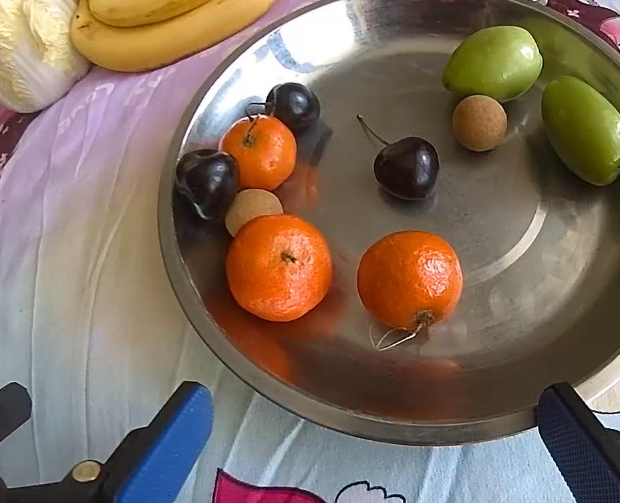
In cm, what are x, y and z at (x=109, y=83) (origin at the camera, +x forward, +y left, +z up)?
(28.2, 16.5, 13.3)

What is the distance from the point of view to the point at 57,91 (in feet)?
0.96

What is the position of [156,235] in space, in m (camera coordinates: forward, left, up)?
(0.203, 0.080, 0.008)

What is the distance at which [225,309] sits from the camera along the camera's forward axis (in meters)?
0.15

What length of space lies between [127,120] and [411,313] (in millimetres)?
232

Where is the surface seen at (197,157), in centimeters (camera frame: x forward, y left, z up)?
(16.4, 4.8, 3.9)

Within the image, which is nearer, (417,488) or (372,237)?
(417,488)

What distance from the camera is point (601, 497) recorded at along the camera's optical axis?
0.191 feet

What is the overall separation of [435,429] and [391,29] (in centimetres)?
21.2

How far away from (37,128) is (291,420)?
1.079ft

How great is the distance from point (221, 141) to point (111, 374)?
0.402 ft

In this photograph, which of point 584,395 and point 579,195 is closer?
point 584,395

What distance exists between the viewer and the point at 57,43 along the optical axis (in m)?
0.26

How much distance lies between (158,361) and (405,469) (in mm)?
115

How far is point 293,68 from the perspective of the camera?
21.5 centimetres

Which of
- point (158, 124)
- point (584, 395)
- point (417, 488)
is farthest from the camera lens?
point (158, 124)

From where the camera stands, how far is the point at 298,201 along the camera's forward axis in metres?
0.19

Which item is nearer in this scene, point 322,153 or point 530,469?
point 530,469

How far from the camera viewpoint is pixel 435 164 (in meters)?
0.17

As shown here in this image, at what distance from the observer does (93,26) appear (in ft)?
0.84

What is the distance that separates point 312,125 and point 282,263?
9.7cm

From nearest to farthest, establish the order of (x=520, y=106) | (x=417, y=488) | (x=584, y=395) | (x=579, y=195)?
1. (x=584, y=395)
2. (x=417, y=488)
3. (x=579, y=195)
4. (x=520, y=106)

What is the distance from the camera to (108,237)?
214mm
